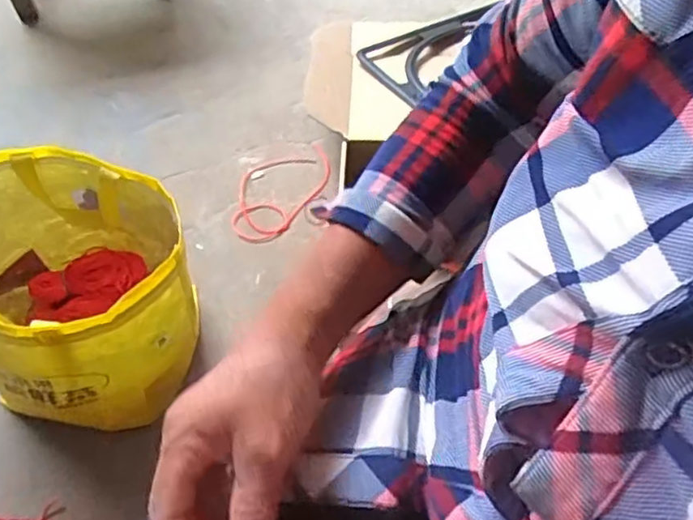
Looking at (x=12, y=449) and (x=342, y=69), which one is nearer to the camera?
(x=12, y=449)

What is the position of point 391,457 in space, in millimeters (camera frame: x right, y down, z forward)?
(23, 106, 370)

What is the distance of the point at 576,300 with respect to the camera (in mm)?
265

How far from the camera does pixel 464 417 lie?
13.89 inches

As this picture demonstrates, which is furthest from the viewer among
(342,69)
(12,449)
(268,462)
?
(342,69)

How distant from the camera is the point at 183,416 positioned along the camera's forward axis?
347mm

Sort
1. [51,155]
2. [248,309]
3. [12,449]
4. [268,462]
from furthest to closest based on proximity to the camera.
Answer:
[248,309], [12,449], [51,155], [268,462]

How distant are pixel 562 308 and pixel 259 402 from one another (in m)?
0.160

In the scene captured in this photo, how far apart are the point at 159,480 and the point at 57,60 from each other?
886 millimetres

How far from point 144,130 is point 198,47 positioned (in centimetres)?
19.6

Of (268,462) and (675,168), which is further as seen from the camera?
(268,462)

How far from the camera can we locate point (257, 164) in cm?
93.5

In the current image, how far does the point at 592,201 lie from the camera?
10.71 inches

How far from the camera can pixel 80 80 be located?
99.0 centimetres

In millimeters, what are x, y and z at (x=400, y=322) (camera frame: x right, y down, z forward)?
(34, 40, 434)

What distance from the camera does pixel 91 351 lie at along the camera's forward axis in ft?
1.952

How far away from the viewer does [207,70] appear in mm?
1029

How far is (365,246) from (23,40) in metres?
0.951

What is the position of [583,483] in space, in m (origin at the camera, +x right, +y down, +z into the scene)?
(0.082, 0.078, 0.248)

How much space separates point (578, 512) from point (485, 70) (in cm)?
25.0

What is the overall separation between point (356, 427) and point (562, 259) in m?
0.173

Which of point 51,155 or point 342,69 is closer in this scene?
point 51,155

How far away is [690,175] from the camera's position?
236 mm
